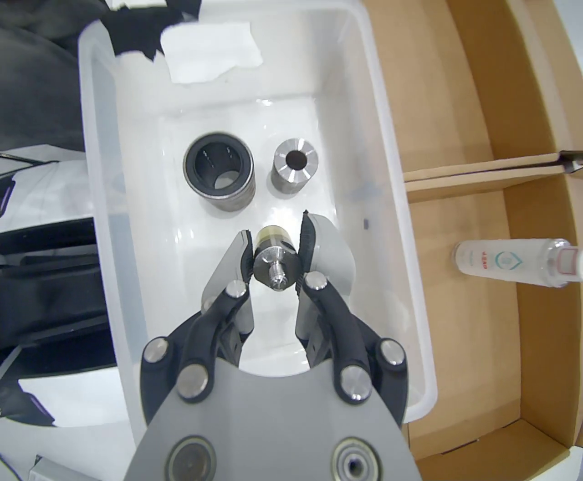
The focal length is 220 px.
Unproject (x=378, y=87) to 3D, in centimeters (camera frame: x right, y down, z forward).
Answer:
(6.5, -9.8, 14.4)

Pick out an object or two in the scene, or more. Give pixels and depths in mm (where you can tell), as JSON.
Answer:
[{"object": "black-lined linear bearing", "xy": [217, 171], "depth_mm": 212}, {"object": "slotted silver collet", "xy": [294, 166], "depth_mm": 195}, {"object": "threaded stud", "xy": [276, 266]}]

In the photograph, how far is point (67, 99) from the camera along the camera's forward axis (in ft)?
1.159

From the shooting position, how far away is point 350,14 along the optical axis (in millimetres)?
148

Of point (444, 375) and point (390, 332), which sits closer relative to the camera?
point (390, 332)

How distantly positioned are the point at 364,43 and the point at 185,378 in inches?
8.27

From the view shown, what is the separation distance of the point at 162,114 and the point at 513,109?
38.9 cm

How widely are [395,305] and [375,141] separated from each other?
4.81 inches

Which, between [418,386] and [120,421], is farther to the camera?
[120,421]

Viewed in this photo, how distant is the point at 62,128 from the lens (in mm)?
383

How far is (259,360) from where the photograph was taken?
22.7 centimetres

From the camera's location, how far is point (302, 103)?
0.237 m

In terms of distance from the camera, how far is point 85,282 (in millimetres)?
487

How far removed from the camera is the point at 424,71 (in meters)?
0.250

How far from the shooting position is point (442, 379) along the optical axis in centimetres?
23.8

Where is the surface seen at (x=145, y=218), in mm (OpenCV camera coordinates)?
(-140, -12, 219)

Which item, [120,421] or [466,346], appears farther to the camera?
[120,421]

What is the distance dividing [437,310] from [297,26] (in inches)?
12.16
